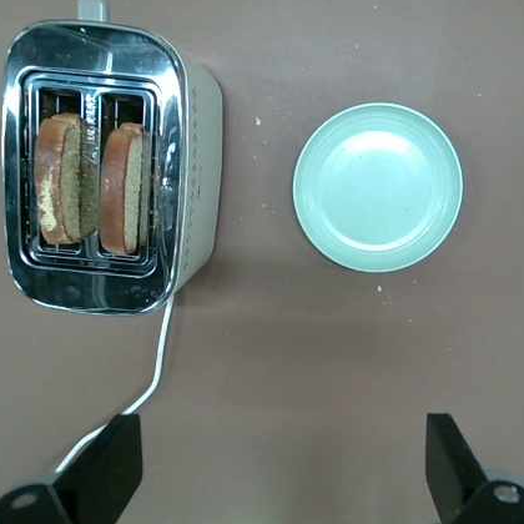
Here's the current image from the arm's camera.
Is the mint-green plate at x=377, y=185 on the left or right of the gripper as seen in the photo?
right
Is the slice at x=121, y=164 on the left or right of the gripper as seen in the photo?
left
Vertical offset of the slice at x=121, y=164 w.r.t. gripper axis, tool frame. Measure in cm. A rough figure will do.
10 up
What forward distance along the tool axis separates the fingertips from the mint-green plate in cm? A rough figure will do. Leave out the unit.
43
What is the projected distance from the fingertips to the slice at x=121, y=164 along the approach direction in cm? A rough figure will do. Leave out the unit.
21
Is moving up or moving down in the wrist cam view what aims the gripper at the mint-green plate?
up
